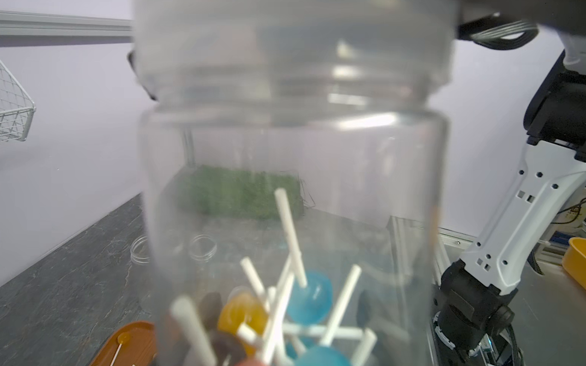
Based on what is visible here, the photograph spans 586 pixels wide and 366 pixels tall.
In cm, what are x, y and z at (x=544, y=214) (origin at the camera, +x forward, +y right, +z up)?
(30.3, 28.7, -3.2)

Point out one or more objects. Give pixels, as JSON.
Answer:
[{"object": "jar", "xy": [291, 176]}, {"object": "candies", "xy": [310, 296]}]

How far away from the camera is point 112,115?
1.921 ft

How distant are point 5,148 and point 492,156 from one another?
1.017m

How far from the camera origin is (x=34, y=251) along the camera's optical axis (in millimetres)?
490

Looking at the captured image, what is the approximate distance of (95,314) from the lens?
0.415 meters

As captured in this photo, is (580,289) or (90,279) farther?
(580,289)

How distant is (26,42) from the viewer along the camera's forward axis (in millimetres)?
402

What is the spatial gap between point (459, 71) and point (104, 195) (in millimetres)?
887

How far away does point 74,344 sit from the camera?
0.376 meters

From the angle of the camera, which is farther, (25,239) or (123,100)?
(123,100)

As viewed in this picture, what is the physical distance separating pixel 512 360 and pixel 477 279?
0.185 metres

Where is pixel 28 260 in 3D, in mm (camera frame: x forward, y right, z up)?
(482, -514, -139)

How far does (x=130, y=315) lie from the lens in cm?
42.1

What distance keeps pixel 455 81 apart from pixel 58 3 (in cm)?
82.3

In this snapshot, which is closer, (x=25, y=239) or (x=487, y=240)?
(x=487, y=240)

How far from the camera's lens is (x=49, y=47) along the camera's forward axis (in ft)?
1.422

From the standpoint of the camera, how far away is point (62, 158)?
501 millimetres
